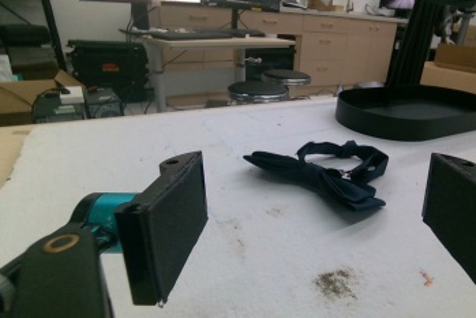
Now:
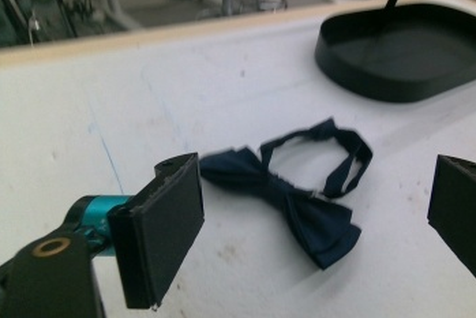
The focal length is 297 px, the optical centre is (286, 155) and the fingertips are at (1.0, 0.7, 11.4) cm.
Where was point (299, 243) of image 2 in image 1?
[334, 198]
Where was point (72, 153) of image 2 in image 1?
[154, 159]
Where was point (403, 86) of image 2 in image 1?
[409, 127]
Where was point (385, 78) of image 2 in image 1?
[393, 118]
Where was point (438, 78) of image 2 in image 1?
[439, 120]
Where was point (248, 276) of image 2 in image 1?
[292, 225]
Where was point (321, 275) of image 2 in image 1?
[354, 226]
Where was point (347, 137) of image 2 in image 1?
[365, 151]
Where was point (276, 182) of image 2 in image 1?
[312, 165]
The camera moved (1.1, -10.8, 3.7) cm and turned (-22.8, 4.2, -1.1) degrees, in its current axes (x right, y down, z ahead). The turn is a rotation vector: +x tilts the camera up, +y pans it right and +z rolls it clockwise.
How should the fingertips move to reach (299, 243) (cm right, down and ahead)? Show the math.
In image 1: (334, 198)
Lens distortion: small
Without the rotation = (334, 198) rotated by (22.8, -4.2, 1.1) degrees = (313, 79)
Parallax in y = 79 - 243 = -164 px
Pixels from centre = 79 - 155 = -76 px
Depth = (focal length * move down - pixels from centre * move ahead) / parallax = (297 * (-10.8) - (-76) * 3.7) / (-164) = (-3207.6 - (-281.2)) / (-164) = -2926.4 / (-164) = 17.8 cm
Right of the camera = (x - centre x) * depth / focal length = (299 - 286) * 17.8 / 297 = 0.8 cm
Down from the camera = (y - centre y) * depth / focal length = (243 - 155) * 17.8 / 297 = 5.3 cm
From the fingertips = (right, down, depth) - fingertips = (0.8, 5.3, 17.8) - (1.0, 0.7, 11.4) = (-0.2, 4.6, 6.4) cm
If I closed now, would that point be between the fingertips? no
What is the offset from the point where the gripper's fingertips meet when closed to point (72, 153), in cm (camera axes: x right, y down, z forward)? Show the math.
In image 1: (154, 159)
Lens distortion: small
Without the rotation = (154, 159) rotated by (22.8, -4.2, 1.1) degrees = (116, 29)
Parallax in y = 29 - 153 = -124 px
Pixels from centre = 29 - 155 = -126 px
Depth = (focal length * move down - pixels from centre * move ahead) / parallax = (297 * (-10.8) - (-126) * 3.7) / (-124) = (-3207.6 - (-466.2)) / (-124) = -2741.4 / (-124) = 22.1 cm
Right of the camera ~ -16.1 cm
Down from the camera ~ -0.2 cm
From the fingertips = (right, down, depth) - fingertips = (-16.1, -0.2, 22.1) - (1.0, 0.7, 11.4) = (-17.1, -0.9, 10.7) cm
If I closed now, would that point be between the fingertips? no
